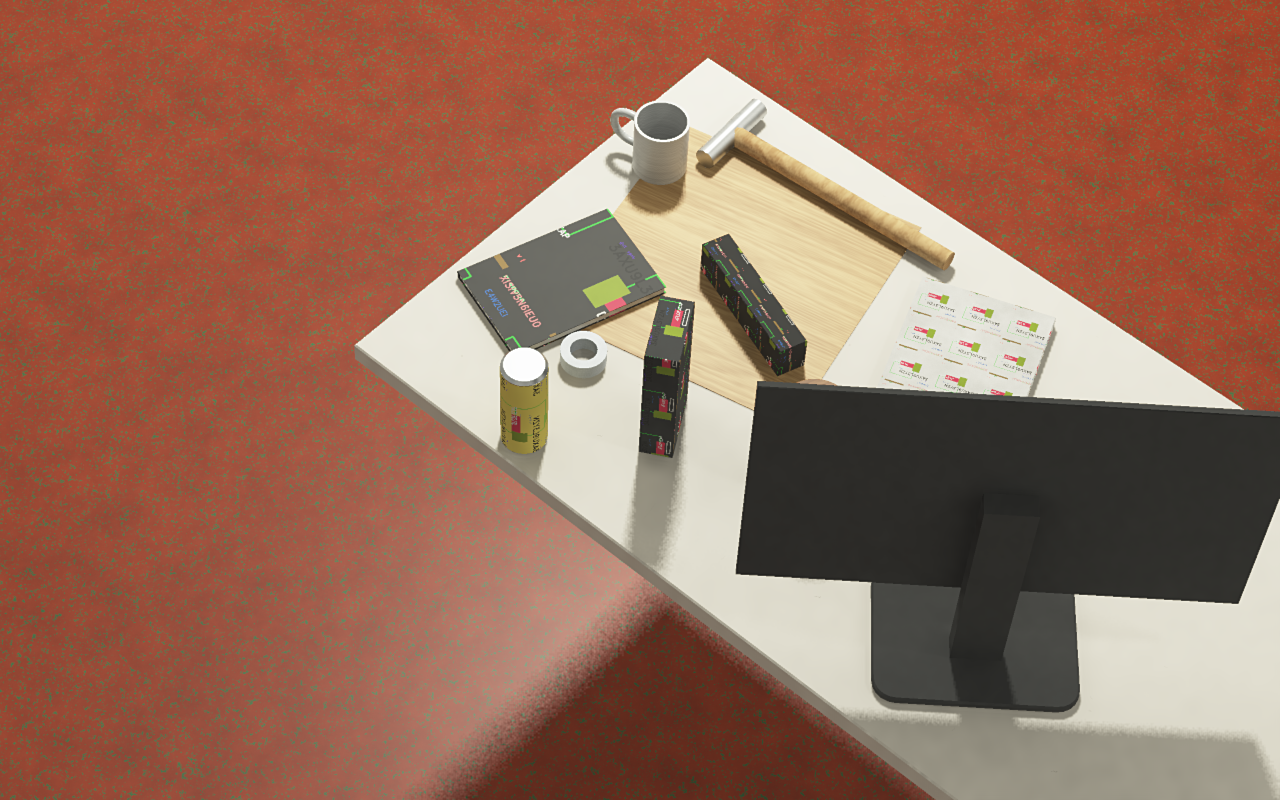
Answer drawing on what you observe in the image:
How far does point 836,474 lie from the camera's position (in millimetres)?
2669

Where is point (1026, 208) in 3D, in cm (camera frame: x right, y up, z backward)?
(59.9, 29.7, -421.4)

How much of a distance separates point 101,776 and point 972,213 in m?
1.584

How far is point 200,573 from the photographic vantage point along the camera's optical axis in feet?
12.337

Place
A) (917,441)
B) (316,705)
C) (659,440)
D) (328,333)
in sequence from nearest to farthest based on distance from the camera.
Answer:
(917,441) → (659,440) → (316,705) → (328,333)

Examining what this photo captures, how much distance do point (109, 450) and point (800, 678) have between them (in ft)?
4.553

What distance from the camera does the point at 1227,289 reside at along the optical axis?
13.553 feet

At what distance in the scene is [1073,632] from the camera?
9.531 feet

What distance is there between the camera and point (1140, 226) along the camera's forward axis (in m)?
4.201

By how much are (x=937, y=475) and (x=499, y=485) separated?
1.302 m

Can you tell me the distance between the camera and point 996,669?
287.4cm

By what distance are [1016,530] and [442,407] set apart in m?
0.717

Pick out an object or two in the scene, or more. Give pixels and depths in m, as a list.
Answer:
- box (666,376): 2.919 m
- mug (657,140): 3.216 m

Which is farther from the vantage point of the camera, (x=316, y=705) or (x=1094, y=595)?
(x=316, y=705)

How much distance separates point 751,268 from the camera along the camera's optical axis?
10.313 feet

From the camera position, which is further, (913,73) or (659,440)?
(913,73)

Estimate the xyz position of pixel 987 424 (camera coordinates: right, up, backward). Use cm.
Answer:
(33.1, -2.3, -259.2)

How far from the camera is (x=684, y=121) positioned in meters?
3.254
